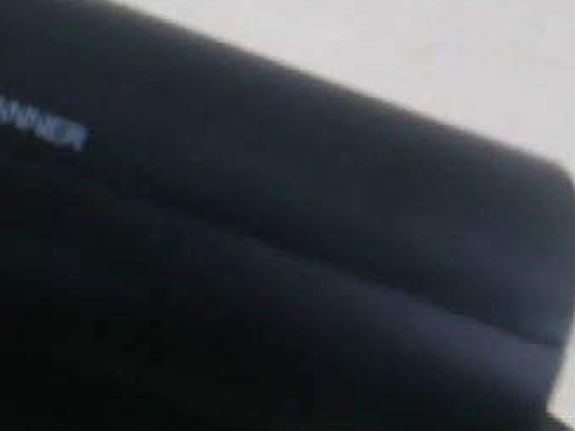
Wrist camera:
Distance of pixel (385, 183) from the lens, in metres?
That's 0.084 metres.
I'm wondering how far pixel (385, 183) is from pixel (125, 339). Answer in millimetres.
The distance is about 29 millimetres.
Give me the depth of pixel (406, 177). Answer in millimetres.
Approximately 85 millimetres.
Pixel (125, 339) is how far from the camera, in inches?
Somewhere near 3.2 inches.
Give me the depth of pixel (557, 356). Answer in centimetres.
I'd say 8.3 centimetres.
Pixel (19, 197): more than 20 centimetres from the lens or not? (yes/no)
no
